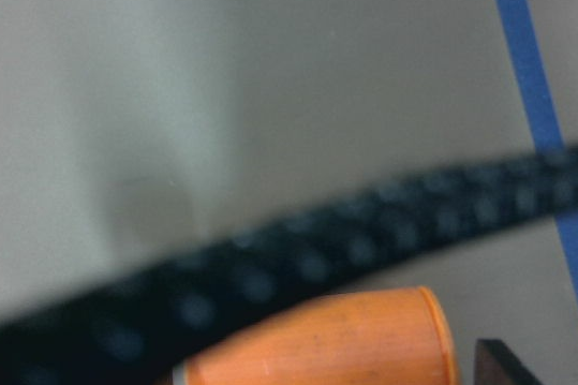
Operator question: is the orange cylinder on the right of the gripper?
yes
